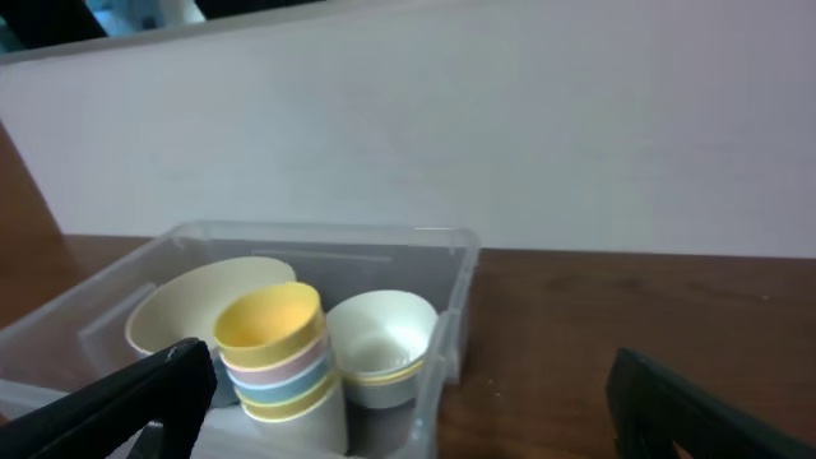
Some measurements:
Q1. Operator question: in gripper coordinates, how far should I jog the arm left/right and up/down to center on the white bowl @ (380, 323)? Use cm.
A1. 2.7 left / 20.4 down

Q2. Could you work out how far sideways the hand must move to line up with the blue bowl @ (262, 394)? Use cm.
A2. 9.5 left

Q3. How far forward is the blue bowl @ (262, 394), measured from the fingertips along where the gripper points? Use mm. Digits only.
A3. 130

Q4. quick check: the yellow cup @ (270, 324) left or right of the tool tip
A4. left

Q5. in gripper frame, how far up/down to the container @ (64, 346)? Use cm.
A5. 19.0 down

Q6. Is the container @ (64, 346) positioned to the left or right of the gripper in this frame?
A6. left

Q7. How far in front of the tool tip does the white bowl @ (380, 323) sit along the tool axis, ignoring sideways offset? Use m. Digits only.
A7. 0.286

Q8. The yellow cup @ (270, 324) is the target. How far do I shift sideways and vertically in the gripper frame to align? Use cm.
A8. 10.0 left / 12.0 down

